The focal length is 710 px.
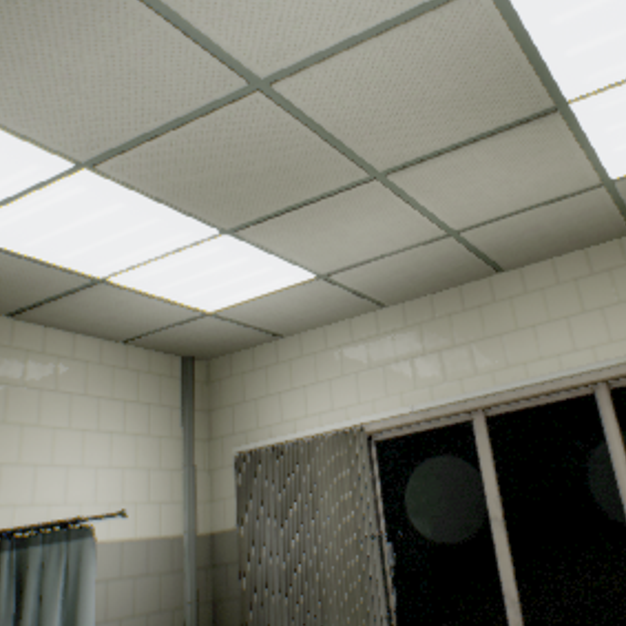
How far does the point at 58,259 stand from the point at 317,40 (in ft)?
7.72

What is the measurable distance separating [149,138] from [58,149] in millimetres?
387

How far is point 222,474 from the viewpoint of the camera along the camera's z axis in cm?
633

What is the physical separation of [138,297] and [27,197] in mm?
1500

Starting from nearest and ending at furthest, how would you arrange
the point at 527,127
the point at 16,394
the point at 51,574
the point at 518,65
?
the point at 518,65 < the point at 527,127 < the point at 51,574 < the point at 16,394

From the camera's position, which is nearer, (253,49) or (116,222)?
(253,49)

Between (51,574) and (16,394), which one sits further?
(16,394)

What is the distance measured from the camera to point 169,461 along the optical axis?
6062mm

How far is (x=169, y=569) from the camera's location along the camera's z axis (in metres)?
5.82

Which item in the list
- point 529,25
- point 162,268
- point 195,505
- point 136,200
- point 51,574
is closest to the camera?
point 529,25

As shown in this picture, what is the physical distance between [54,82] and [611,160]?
278 cm

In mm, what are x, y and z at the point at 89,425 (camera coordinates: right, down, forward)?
(-1573, 766, 5492)

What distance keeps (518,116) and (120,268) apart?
2582mm

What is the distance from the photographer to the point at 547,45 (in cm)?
268

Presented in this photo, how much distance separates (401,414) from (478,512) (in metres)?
0.87

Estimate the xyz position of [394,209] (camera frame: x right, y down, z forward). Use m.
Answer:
(0.48, -0.62, 4.02)

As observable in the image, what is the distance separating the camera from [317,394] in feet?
19.6

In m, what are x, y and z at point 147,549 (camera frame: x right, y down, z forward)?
(-1.18, 1.69, 5.69)

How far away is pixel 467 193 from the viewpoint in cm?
390

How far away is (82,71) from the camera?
2.68 metres

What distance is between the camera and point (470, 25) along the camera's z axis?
2.54 meters

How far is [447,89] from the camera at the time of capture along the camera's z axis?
2934 mm

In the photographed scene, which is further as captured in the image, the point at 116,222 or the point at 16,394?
the point at 16,394
